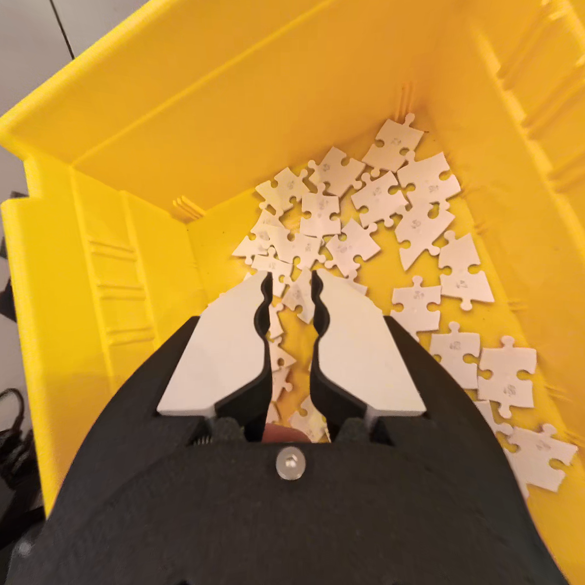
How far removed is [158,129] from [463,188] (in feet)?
0.541

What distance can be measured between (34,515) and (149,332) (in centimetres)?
29.4

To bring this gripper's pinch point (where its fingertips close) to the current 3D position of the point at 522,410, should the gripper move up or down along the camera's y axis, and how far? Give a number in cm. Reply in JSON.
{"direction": "down", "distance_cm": 7.2}

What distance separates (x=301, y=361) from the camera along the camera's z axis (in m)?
0.163

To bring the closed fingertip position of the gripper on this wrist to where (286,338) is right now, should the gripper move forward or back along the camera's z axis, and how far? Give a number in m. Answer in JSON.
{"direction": "forward", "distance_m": 0.024}

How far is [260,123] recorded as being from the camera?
0.132 metres

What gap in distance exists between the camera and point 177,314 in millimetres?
155

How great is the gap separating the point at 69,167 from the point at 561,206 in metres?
0.216

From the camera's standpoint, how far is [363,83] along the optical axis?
12.6 cm

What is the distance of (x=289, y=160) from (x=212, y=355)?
5.51 inches

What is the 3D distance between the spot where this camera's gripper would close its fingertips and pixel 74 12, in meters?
0.359

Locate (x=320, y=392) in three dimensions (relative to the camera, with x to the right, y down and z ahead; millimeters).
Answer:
(8, 29, 71)

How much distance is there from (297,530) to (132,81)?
6.00 inches

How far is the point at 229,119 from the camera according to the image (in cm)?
12.5

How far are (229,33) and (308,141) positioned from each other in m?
0.069

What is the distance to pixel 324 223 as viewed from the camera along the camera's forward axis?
0.161m

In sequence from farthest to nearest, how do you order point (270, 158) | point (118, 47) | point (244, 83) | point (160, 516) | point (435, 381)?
1. point (270, 158)
2. point (244, 83)
3. point (118, 47)
4. point (435, 381)
5. point (160, 516)

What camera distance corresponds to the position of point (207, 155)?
141 mm

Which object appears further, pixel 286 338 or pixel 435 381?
pixel 286 338

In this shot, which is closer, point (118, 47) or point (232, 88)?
point (118, 47)

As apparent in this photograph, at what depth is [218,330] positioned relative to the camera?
0.284 feet

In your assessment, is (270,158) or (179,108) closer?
(179,108)

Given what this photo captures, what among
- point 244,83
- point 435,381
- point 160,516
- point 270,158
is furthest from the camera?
point 270,158

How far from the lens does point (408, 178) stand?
5.85 inches

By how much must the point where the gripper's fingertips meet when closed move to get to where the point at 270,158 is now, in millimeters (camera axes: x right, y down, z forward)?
(-14, -76, 15)

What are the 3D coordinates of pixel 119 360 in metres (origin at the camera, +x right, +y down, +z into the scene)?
(-0.082, 0.032, 0.116)

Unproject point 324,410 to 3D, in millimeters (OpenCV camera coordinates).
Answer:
(10, 35, 74)
